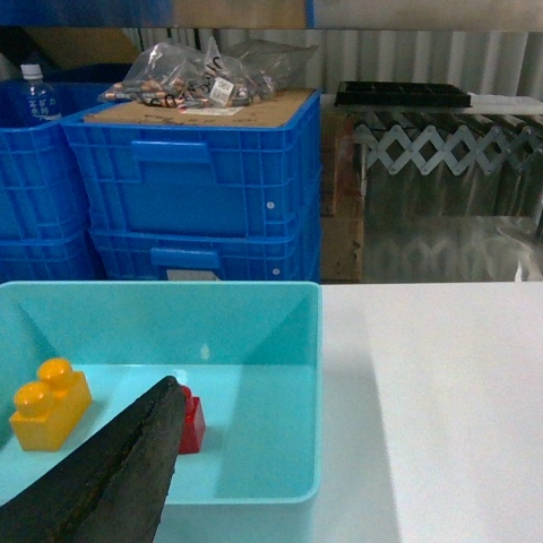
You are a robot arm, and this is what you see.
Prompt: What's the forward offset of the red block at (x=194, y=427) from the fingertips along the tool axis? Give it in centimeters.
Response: ~18.8 centimeters

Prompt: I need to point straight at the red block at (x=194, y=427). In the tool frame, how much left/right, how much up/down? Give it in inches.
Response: left: 4.8 inches, then down: 8.8 inches

